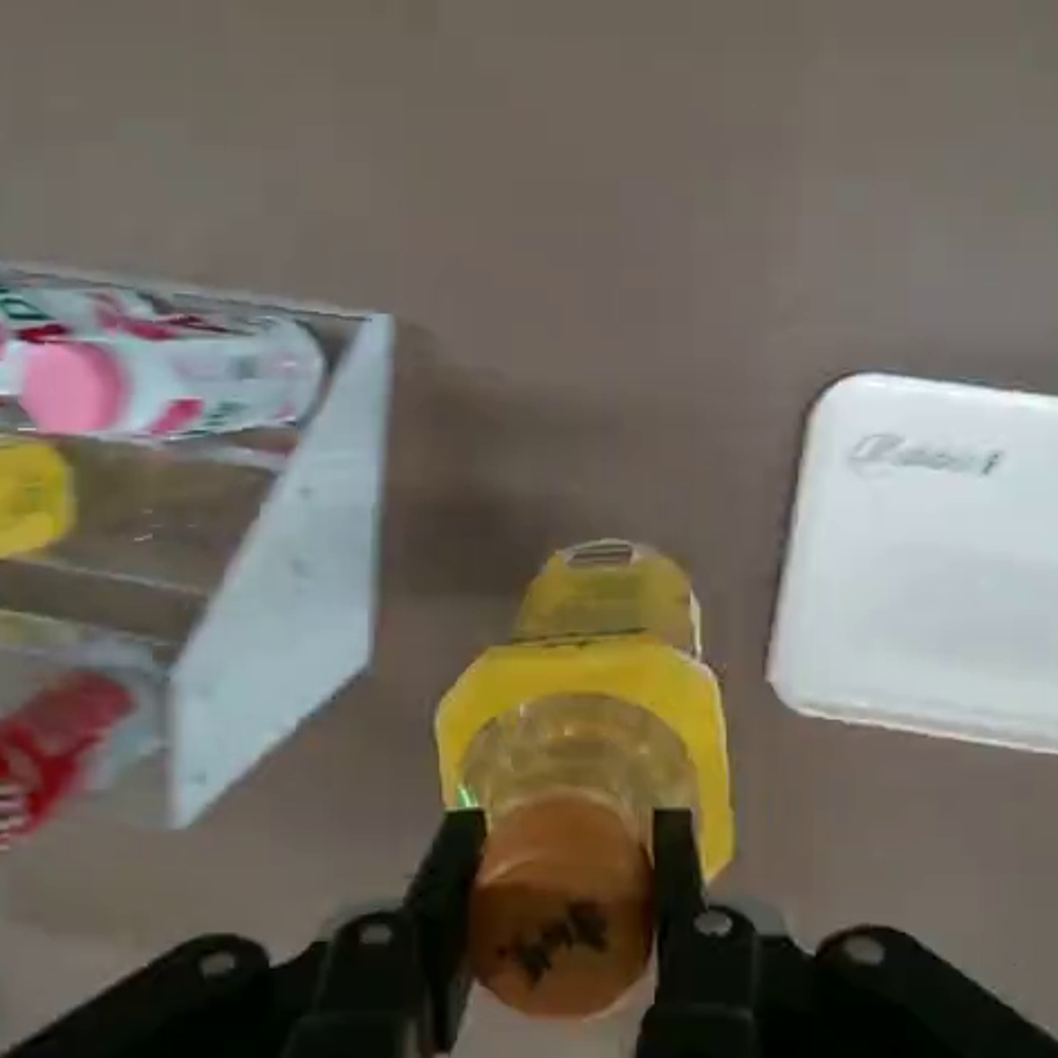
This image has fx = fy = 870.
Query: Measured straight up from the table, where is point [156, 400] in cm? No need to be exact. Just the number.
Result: 17
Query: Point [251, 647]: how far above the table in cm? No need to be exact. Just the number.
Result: 16
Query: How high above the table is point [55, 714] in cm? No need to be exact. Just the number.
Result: 22
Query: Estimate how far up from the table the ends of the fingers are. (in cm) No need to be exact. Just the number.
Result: 41
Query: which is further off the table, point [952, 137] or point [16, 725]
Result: point [16, 725]
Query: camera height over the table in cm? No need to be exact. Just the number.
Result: 54
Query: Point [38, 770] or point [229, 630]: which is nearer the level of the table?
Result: point [229, 630]
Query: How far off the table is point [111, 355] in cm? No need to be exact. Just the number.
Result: 19
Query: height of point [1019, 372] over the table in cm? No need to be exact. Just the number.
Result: 0
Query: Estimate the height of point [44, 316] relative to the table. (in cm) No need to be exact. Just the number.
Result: 10
